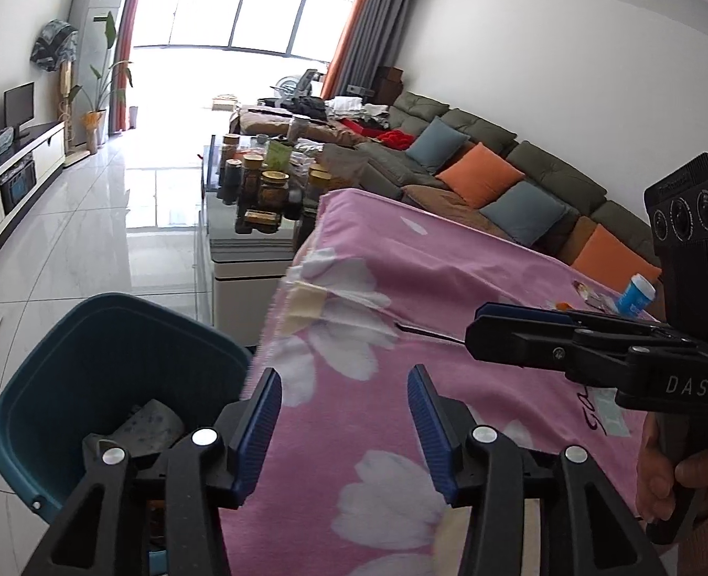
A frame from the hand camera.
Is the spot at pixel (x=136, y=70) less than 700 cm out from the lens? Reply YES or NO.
YES

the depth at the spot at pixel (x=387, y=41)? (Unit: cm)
The camera is 285.1 cm from the spot at pixel (x=387, y=41).

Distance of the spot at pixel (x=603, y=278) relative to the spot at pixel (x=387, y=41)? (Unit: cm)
About 330.2 cm, straight-line.

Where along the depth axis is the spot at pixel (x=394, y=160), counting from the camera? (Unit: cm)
It's roughly 193.1 cm from the lens.

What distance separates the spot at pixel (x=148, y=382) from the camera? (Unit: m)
It's roughly 0.267 m from the lens.

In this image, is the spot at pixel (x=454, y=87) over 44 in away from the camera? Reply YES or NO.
YES

